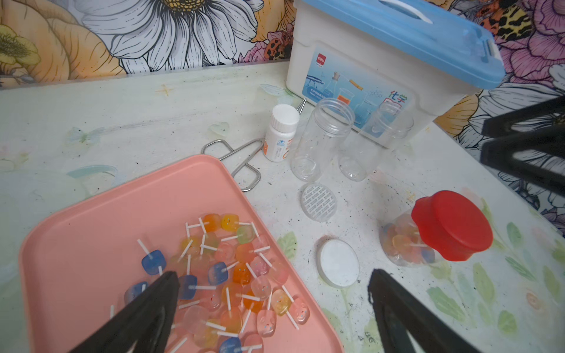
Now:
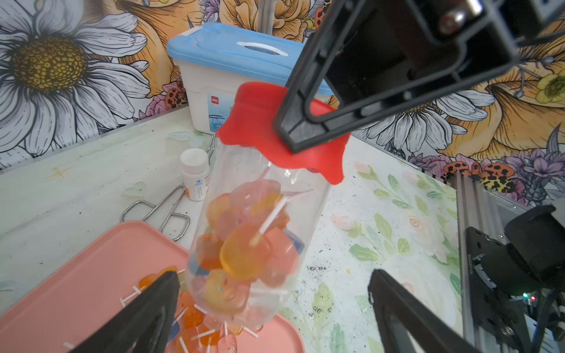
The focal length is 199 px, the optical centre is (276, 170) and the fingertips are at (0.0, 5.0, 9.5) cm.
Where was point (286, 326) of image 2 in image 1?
[331, 335]
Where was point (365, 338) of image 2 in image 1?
out of view
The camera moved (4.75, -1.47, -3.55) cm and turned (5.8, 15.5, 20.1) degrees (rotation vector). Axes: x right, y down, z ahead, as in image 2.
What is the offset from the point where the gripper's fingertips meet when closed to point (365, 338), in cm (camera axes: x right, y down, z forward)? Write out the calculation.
In image 1: out of view, so can't triangulate
Estimated depth ≈ 26.0 cm
Right of the camera ≈ 11.8 cm
Down from the camera ≈ 20.7 cm
Offset = (right, down, depth) - fingertips = (11.8, 20.7, 26.0) - (0.0, 5.0, 9.5) = (11.8, 15.7, 16.5) cm
Between the fingers? no
